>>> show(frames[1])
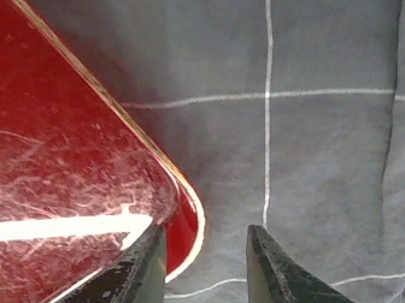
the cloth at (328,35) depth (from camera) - 145 mm.
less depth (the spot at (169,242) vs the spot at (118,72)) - The spot at (118,72).
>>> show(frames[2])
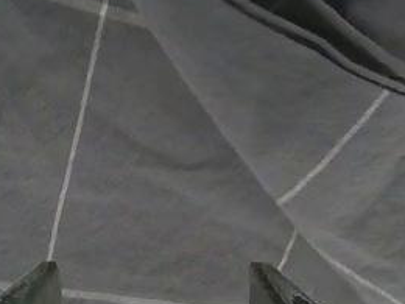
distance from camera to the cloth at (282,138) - 189 mm.
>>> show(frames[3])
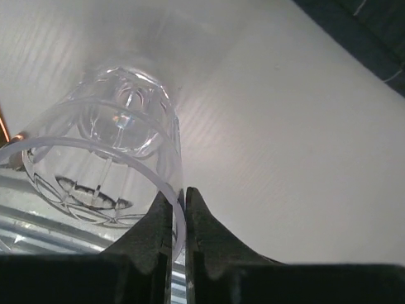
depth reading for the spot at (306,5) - 173 mm.
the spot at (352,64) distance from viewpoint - 206 mm.
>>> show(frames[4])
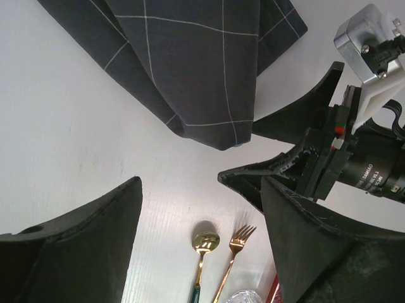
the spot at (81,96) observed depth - 281 mm.
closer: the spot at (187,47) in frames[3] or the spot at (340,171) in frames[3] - The spot at (187,47) in frames[3].
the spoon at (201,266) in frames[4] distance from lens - 371 mm.
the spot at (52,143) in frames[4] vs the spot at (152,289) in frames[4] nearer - The spot at (52,143) in frames[4].
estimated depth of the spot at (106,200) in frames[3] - 237 mm.
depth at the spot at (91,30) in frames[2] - 194 mm.
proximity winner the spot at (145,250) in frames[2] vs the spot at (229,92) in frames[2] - The spot at (229,92) in frames[2].
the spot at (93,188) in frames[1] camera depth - 168 mm.
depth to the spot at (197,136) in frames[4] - 261 mm.
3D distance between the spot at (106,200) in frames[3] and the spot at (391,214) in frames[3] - 243 mm.
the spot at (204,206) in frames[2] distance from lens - 224 mm.
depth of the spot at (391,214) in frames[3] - 289 mm.
